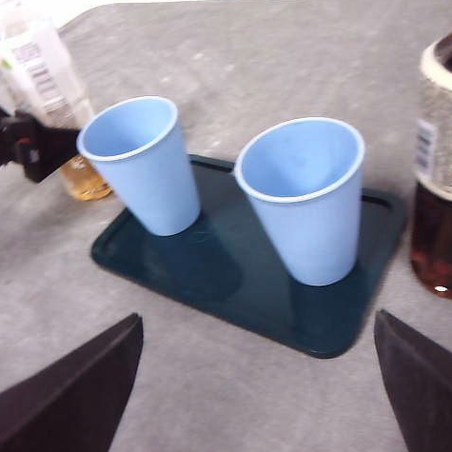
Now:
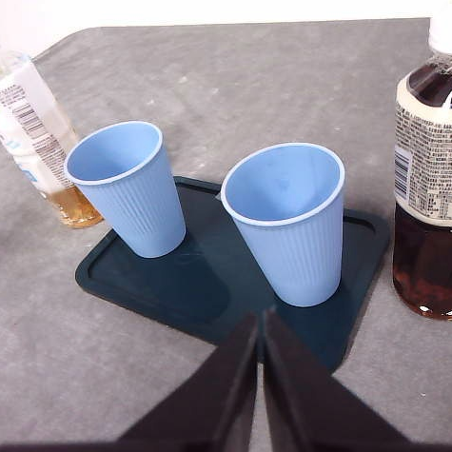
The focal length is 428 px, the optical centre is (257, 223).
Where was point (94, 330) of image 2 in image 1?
[109, 306]
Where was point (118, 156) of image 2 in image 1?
[132, 132]
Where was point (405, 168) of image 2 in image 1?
[429, 143]
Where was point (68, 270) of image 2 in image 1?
[83, 247]
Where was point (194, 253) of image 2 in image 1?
[208, 231]
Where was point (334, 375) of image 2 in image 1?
[347, 354]
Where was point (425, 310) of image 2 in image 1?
[442, 290]
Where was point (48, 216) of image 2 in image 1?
[63, 193]
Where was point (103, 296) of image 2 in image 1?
[117, 272]
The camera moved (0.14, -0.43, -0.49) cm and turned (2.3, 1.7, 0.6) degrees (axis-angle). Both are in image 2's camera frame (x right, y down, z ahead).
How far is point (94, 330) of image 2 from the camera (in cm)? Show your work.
Same point in image 1: (109, 306)
Lens distortion: small
Corrected for the turn = (109, 306) rotated by (-2.3, -1.7, -0.6) degrees = (94, 327)
Parallax in y = 327 - 330 = -3 px, too small to triangulate
Estimated depth ≈ 36.6 cm
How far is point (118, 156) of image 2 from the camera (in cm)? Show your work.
Same point in image 1: (132, 132)
Lens distortion: small
Corrected for the turn = (132, 132) rotated by (-2.3, -1.7, -0.6) degrees = (118, 150)
Parallax in y = 150 - 156 = -6 px, too small to triangulate
Estimated depth ≈ 38.5 cm
